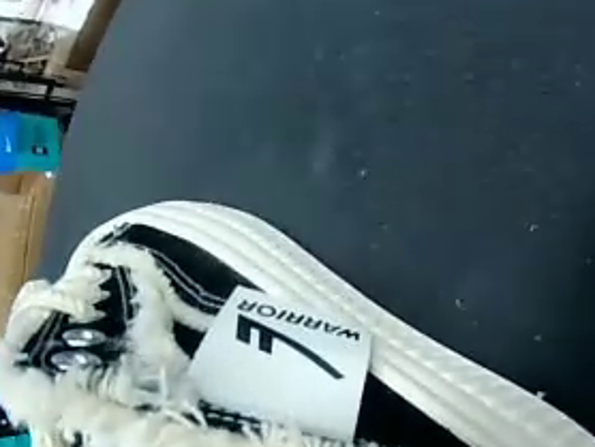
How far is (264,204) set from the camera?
0.18m

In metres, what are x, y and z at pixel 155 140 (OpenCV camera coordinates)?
(-0.088, -0.055, 0.265)

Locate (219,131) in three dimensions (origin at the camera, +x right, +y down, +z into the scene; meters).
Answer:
(-0.039, -0.045, 0.212)

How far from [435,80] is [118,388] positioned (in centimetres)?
11.9

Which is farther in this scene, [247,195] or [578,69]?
[247,195]

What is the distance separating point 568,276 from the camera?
0.10 m

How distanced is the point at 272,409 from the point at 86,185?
13.52 inches

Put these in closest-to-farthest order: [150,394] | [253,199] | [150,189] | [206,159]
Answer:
[150,394] → [253,199] → [206,159] → [150,189]

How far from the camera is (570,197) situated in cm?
9.8

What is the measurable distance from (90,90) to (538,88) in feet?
1.39

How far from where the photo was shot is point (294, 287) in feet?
0.40

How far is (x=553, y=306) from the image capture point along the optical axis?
0.317ft

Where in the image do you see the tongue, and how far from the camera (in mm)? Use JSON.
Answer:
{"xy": [105, 394], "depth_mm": 70}

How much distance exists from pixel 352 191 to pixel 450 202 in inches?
1.42

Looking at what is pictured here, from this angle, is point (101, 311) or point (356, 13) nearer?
point (101, 311)

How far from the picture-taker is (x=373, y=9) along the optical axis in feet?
0.52

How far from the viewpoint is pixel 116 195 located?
300 mm

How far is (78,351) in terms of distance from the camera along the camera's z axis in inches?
3.43
